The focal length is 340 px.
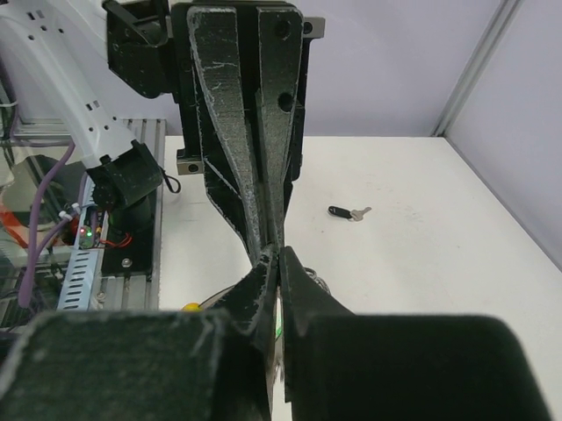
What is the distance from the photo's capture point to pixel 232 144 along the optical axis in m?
0.16

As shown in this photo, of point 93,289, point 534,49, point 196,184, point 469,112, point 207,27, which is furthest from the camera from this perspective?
point 469,112

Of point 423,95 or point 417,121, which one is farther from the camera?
point 417,121

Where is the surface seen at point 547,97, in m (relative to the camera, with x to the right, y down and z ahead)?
(0.517, -0.225, 0.659)

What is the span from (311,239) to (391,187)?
0.24 metres

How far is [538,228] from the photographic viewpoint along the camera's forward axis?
0.69 m

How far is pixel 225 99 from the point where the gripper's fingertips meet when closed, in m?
0.07

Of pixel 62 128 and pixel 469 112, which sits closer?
pixel 62 128

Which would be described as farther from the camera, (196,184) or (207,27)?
(196,184)

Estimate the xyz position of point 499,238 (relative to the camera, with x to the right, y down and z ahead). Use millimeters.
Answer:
(423, 49, 660)

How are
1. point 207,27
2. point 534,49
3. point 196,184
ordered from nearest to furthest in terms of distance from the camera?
point 207,27 → point 196,184 → point 534,49

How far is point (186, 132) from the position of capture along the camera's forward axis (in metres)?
0.20

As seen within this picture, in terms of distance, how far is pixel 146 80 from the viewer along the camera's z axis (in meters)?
0.28

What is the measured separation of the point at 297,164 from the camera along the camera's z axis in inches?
8.64

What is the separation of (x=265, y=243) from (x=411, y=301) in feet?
1.47

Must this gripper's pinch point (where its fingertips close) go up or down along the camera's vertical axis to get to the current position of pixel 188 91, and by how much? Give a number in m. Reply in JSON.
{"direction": "up", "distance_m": 0.081}

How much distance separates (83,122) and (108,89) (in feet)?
1.14

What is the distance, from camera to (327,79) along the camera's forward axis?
2.539 ft

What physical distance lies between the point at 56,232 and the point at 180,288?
21.9cm

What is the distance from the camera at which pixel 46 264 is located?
0.50 metres

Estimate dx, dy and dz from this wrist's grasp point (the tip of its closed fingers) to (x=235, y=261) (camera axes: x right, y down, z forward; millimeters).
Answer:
(-71, 58, 382)

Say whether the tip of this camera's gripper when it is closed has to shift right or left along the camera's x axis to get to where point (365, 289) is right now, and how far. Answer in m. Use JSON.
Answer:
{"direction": "right", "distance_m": 0.132}

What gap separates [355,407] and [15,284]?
1211mm

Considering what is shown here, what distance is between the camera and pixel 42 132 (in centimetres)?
67.7

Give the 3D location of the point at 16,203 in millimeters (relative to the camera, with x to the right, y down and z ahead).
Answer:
(-675, -23, 858)

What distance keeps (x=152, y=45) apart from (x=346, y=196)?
19.12 inches

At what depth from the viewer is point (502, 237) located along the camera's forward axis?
66.4 centimetres
